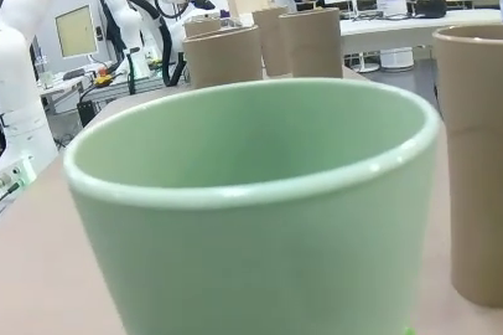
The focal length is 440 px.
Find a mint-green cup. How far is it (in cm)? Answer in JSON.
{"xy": [254, 245], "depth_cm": 6.1}
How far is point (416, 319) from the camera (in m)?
0.248
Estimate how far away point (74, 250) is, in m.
0.411
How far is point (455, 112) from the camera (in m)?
0.216
